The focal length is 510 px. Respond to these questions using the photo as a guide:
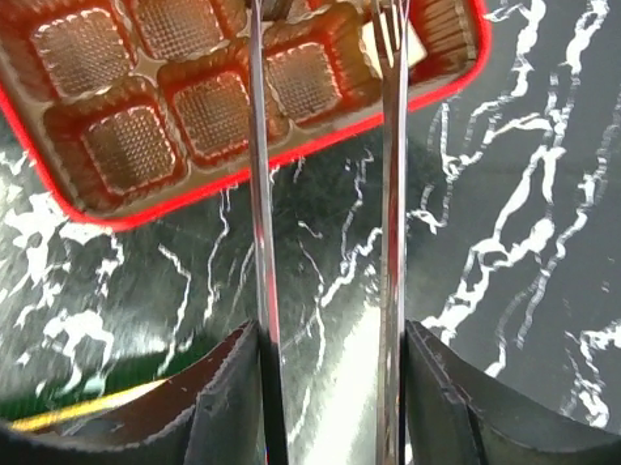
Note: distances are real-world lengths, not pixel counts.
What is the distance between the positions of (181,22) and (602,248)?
274mm

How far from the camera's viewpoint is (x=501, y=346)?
0.30m

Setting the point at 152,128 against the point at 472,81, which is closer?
the point at 152,128

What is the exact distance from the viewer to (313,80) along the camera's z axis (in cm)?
25.0

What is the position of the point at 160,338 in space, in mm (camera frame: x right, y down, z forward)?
(-75, 53, 255)

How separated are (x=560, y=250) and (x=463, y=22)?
0.16 m

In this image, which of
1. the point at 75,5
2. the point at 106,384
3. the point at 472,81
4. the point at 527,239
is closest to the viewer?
the point at 75,5

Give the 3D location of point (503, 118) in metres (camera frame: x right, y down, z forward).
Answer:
(0.108, -0.064, 0.285)

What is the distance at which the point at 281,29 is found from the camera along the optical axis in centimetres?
23.6

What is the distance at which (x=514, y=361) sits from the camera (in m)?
0.31

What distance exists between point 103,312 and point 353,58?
166 mm

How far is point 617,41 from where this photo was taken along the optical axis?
0.30m

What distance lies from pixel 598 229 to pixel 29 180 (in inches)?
12.37

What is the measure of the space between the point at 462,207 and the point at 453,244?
0.02m

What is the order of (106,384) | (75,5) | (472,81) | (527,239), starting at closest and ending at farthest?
(75,5), (106,384), (472,81), (527,239)

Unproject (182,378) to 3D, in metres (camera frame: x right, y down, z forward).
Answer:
(-0.025, 0.028, 0.100)

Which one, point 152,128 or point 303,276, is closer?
point 152,128

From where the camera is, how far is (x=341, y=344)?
27.9 cm

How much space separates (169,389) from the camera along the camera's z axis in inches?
3.68

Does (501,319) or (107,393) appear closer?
(107,393)

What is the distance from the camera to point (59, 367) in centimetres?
24.6

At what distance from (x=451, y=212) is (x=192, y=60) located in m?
0.16

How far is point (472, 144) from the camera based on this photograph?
28.2 centimetres
